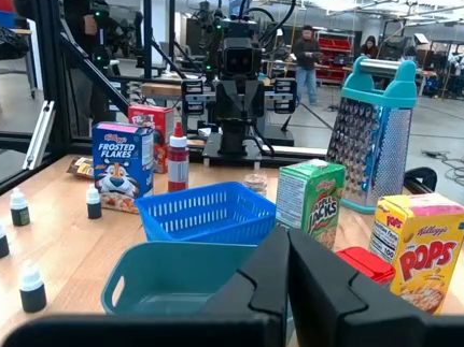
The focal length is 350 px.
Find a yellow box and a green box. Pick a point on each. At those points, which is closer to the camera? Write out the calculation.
Yellow box: at (422, 221), depth ≈ 30.2 cm
Green box: at (312, 179), depth ≈ 36.6 cm
Comparison: 30.2 < 36.6
Closer to the camera: yellow box
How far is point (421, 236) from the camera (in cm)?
30.8
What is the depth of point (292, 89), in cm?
60.5
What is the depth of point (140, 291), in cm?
31.7
